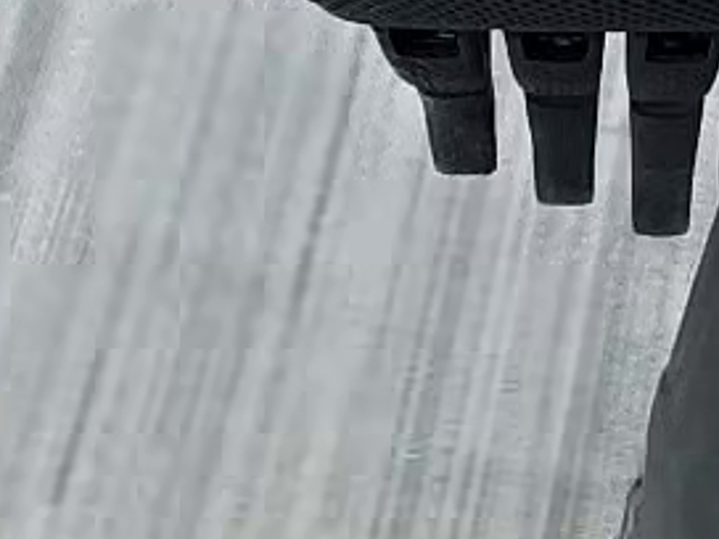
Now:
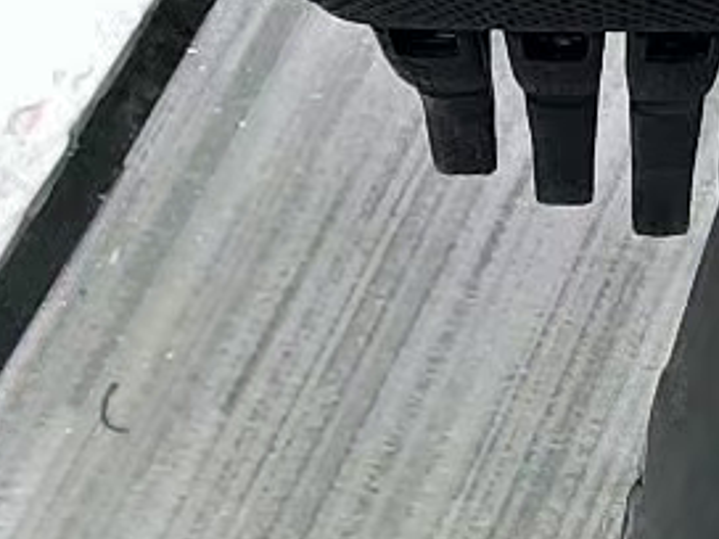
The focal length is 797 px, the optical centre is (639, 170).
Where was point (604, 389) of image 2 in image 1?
[453, 385]
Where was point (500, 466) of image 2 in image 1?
[363, 487]
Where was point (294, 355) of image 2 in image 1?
[115, 428]
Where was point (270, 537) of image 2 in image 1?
out of view
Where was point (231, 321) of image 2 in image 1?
[38, 409]
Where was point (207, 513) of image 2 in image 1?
out of view
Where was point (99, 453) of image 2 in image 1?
out of view
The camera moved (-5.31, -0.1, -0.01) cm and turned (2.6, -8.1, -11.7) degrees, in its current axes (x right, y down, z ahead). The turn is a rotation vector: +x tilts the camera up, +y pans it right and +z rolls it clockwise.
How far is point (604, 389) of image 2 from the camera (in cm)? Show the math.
Same point in image 1: (453, 385)
Lens distortion: small
Corrected for the turn = (453, 385) rotated by (-2.6, 8.1, 11.7) degrees = (524, 387)
Shift in x = 524 - 604 = -80 px
Pixels from centre = 524 - 639 = -115 px
Depth = (focal length · move right - pixels from centre · move ahead) / shift = (797 · (-5.31) - (-115) · (-0.01)) / (-80) = (-4232.07 - 1.15) / (-80) = -4233.22 / (-80) = 52.9 cm
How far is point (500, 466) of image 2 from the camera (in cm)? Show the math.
Same point in image 1: (363, 487)
Lens distortion: small
Corrected for the turn = (363, 487) rotated by (-2.6, 8.1, 11.7) degrees = (420, 465)
Shift in x = 420 - 500 = -80 px
Pixels from centre = 420 - 639 = -219 px
Depth = (focal length · move right - pixels from centre · move ahead) / shift = (797 · (-5.31) - (-219) · (-0.01)) / (-80) = (-4232.07 - 2.19) / (-80) = -4234.26 / (-80) = 52.9 cm
